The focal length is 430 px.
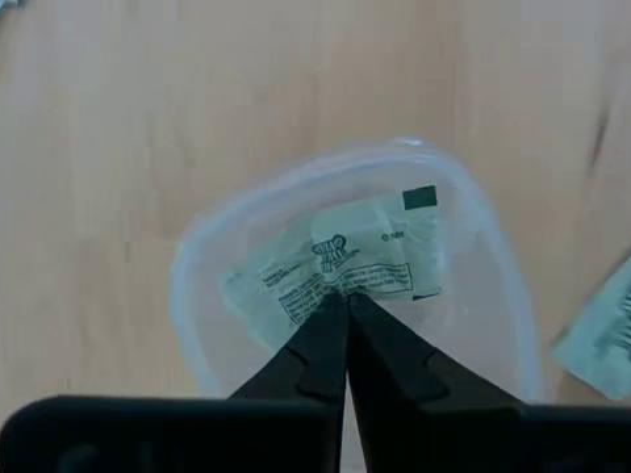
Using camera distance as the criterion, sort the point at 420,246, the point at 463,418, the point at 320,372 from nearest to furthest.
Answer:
1. the point at 463,418
2. the point at 320,372
3. the point at 420,246

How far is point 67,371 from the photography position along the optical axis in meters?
0.162

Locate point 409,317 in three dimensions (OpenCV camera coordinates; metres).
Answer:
(0.034, 0.030, 0.158)

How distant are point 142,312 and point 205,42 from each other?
101 millimetres

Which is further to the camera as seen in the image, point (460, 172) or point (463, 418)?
point (460, 172)

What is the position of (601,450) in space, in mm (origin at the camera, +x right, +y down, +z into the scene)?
(23, 18, 36)

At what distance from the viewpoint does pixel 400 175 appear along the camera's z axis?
150mm

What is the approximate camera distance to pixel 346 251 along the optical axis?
4.44 inches

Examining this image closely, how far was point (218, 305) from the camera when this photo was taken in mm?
158

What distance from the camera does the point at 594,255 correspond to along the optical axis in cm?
15.6

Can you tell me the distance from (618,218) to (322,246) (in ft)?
0.371

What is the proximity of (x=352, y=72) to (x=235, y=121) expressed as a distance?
0.144 feet

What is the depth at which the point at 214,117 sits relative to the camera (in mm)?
149

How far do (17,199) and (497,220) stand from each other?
0.176 metres

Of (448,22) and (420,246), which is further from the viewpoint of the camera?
(448,22)

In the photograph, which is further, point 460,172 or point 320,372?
point 460,172

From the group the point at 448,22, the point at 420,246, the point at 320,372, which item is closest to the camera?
the point at 320,372

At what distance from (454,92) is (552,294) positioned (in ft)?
0.266

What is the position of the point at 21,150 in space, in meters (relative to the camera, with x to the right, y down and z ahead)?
(-0.108, -0.032, 0.150)

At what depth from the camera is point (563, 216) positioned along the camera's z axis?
15.4 centimetres

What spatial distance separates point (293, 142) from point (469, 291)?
84mm

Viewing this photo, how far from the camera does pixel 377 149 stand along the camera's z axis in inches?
5.92

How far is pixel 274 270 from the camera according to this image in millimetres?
115
